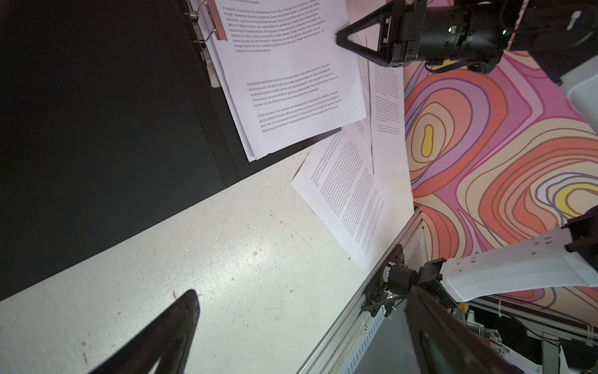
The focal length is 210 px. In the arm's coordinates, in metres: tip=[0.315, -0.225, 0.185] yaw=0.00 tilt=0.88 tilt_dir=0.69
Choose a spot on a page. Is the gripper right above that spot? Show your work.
Page: at (291, 75)
Spot straight below the gripper: (185, 242)
Offset right in the image ≈ 0.143 m
Offset up in the image ≈ 0.218 m
Image right, in the arm's axes = (cos(yaw), sin(yaw)) = (cos(0.00), sin(0.00)) = (1.000, 0.000)
Image up, in the arm's axes = (-sin(yaw), cos(yaw)) = (0.000, 1.000)
Move = offset right × image right + offset up × image up = 0.143 × (1.000, 0.000) + 0.218 × (0.000, 1.000) = (0.143, 0.218) m
Target = tip + move = (0.315, -0.225) + (0.143, 0.218) = (0.458, -0.007) m
Length of the move = √(0.143² + 0.218²) = 0.261 m
Lined up (within 0.02 m)? 0.261 ≥ 0.02, so no
